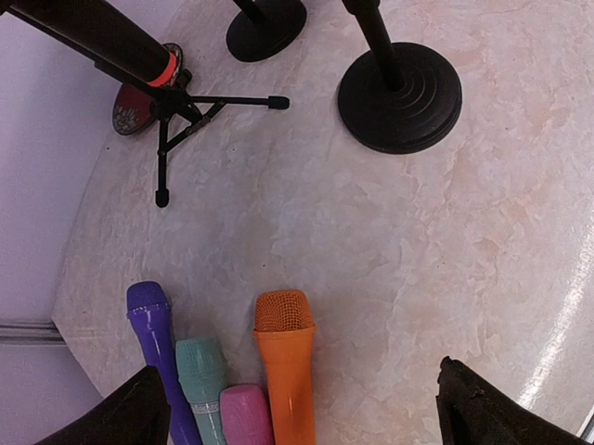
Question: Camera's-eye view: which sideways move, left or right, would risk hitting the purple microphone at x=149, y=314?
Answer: Left

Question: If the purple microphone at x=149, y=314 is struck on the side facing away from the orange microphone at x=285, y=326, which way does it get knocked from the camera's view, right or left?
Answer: Right

